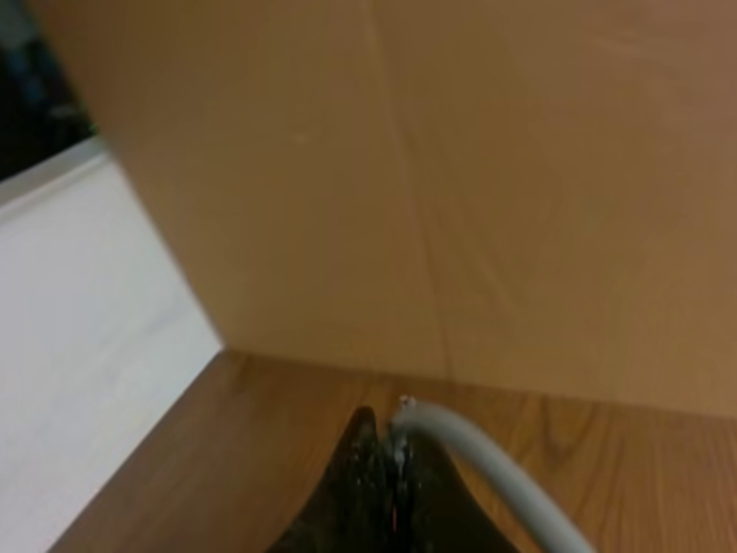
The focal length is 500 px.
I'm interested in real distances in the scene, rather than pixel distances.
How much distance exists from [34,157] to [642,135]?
0.74 meters

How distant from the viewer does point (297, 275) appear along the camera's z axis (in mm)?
669

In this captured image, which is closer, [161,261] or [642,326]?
[642,326]

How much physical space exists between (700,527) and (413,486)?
551 mm

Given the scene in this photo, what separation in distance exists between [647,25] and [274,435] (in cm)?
62.9

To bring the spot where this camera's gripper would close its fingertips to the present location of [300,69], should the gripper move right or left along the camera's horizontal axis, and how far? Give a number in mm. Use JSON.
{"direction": "left", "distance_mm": 68}

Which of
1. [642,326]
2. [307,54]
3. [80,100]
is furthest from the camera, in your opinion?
[80,100]

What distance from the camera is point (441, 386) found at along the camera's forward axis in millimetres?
697

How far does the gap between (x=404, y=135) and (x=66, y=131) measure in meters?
0.52

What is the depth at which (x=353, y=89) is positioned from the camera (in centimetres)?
47.8

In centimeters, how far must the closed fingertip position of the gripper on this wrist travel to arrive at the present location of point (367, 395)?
64.1

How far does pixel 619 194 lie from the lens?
1.457 ft

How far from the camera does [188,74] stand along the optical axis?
0.54m

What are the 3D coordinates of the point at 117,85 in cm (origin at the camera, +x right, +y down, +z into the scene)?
(-29.3, -22.4, 58.3)

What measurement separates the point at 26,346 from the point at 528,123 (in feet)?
2.00

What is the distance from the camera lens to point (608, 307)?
1.713 ft

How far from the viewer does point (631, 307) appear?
20.13 inches

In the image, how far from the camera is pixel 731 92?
1.208ft

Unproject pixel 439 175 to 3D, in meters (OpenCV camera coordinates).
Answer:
(0.072, -0.101, 0.499)

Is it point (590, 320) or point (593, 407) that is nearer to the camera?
point (590, 320)

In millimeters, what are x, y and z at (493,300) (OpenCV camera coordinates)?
(145, 27, 573)

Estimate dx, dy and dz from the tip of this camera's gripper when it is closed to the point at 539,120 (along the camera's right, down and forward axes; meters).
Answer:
(0.148, -0.171, 0.336)

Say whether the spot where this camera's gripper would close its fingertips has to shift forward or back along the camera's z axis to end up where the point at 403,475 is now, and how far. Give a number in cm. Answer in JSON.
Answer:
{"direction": "back", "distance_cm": 2.6}

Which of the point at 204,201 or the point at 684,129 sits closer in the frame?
the point at 684,129

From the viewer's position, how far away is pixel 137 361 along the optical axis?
28.63 inches

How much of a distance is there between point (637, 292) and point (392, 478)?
0.51 meters

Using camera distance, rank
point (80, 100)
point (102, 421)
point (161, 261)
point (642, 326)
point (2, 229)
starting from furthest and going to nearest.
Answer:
point (161, 261) > point (102, 421) > point (80, 100) > point (2, 229) > point (642, 326)
